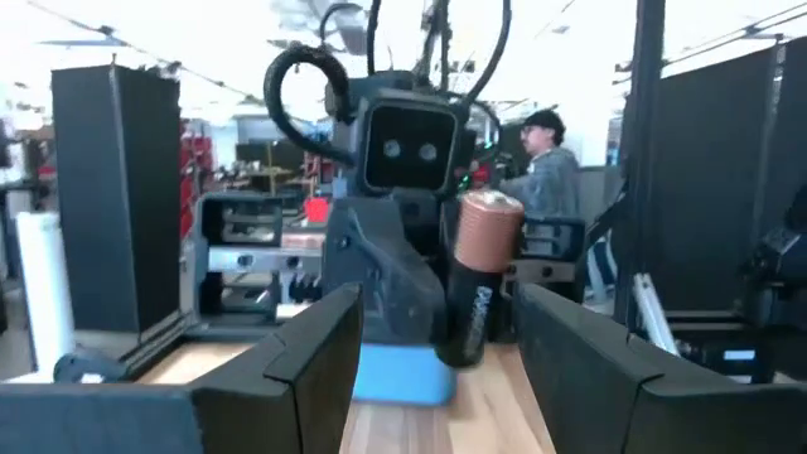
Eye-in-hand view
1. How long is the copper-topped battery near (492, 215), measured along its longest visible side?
2.4cm
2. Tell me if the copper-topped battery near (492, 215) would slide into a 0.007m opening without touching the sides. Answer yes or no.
no
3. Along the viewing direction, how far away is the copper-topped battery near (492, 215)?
11.6cm
